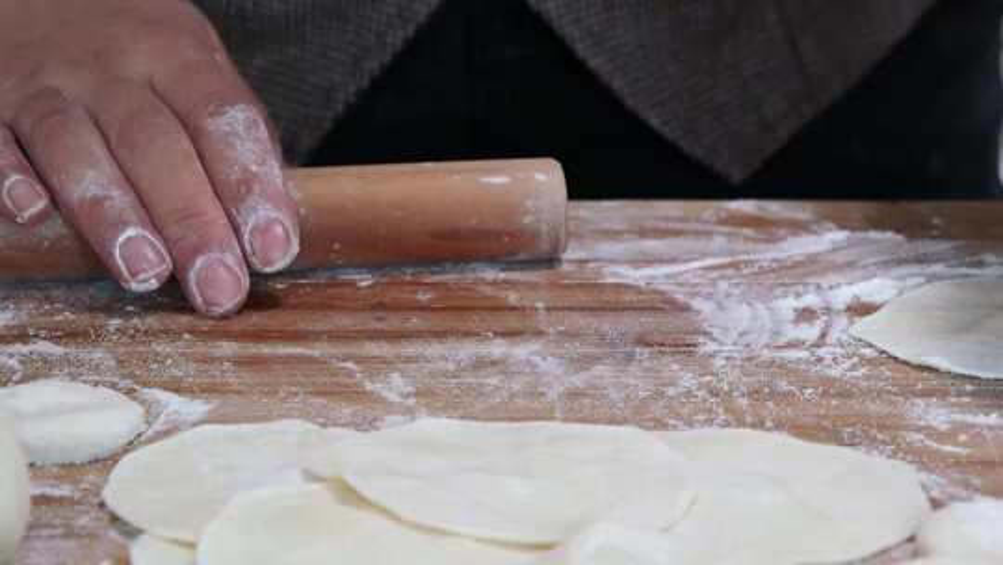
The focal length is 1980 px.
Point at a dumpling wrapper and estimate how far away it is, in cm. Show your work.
Position in the image: (513, 476)
Edges: (312, 469), (691, 491)
Span in pixels = √((691 − 312)² + (491 − 469)²) = 380 px
Real span ≈ 9.0 cm
Depth = focal length × real span / span in pixels = 1980 × 9.0 / 380 = 46.9 cm
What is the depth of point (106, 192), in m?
0.564
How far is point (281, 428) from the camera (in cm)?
50.0
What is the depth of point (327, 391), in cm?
52.4
